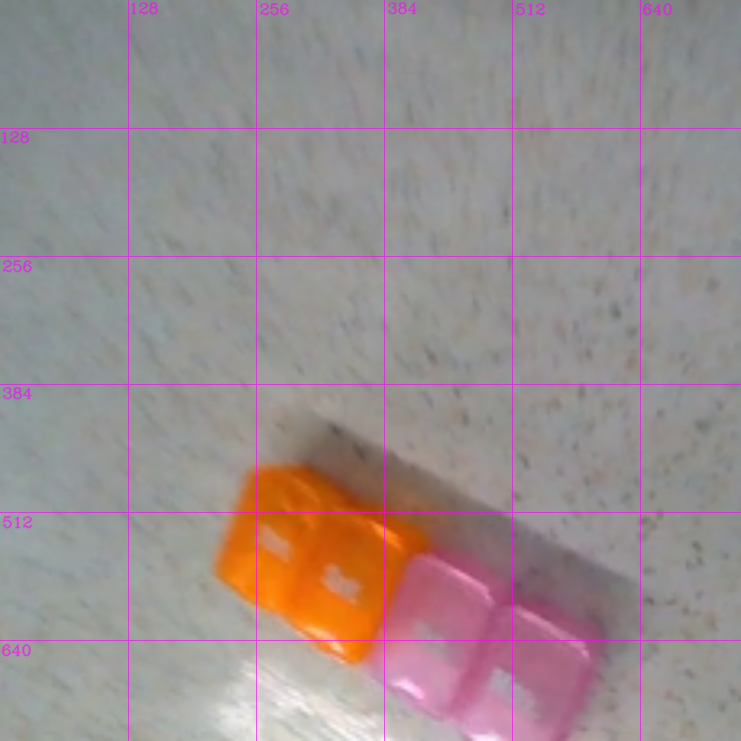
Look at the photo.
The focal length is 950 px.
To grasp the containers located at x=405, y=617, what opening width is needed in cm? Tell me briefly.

Measured across, the containers located at x=405, y=617 comes to 3.8 centimeters.

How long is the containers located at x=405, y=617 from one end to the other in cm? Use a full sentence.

The estimated length of the containers located at x=405, y=617 is 11.4 centimeters.

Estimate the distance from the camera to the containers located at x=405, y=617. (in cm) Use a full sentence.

From the lens, the containers located at x=405, y=617 are about 26.5 centimeters away.

